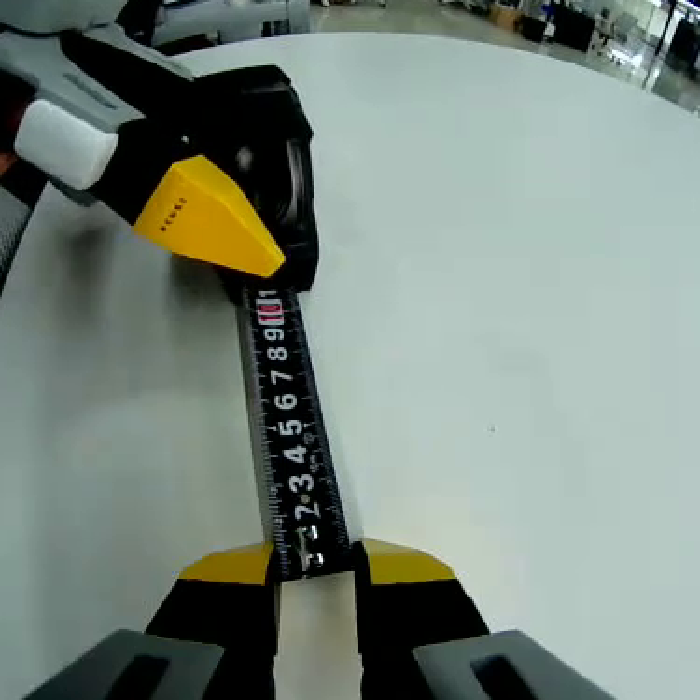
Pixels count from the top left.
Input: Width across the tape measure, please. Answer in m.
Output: Around 0.023 m across.
